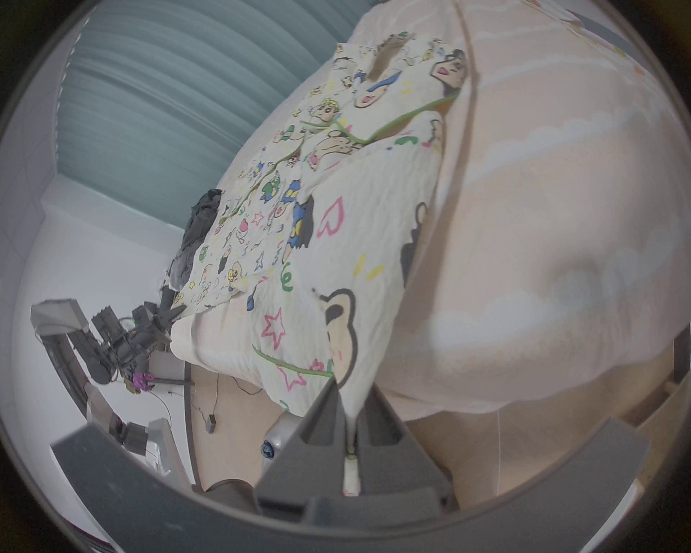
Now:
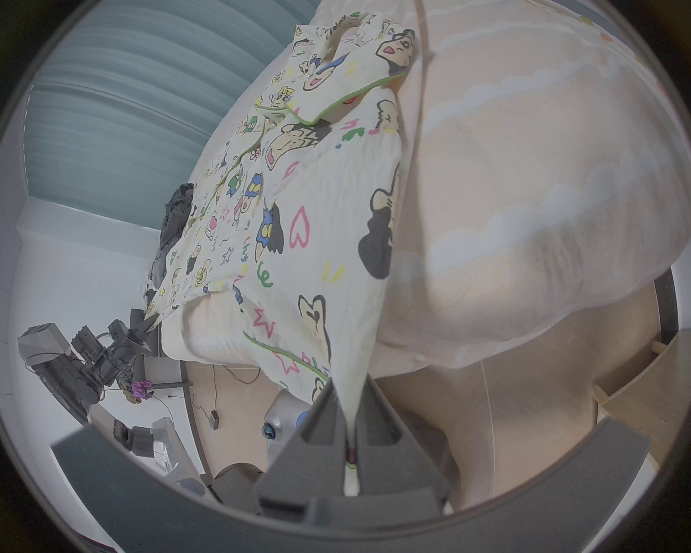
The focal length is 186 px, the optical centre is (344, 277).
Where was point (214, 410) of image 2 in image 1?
[212, 415]
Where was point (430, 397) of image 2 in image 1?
[440, 433]
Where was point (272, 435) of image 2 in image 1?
[271, 455]
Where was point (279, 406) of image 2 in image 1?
[281, 426]
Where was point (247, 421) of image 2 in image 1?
[244, 431]
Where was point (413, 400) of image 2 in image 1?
[421, 435]
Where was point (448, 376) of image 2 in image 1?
[460, 413]
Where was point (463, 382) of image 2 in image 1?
[475, 421]
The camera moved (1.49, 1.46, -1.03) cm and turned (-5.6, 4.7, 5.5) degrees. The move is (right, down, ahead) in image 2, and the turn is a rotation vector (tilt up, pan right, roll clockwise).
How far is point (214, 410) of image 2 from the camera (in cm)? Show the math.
Match in image 1: (212, 415)
Lens distortion: too large to triangulate
Estimated depth ≈ 116.0 cm
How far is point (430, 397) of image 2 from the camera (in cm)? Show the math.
Match in image 1: (440, 433)
Lens distortion: too large to triangulate
Estimated depth ≈ 40.6 cm
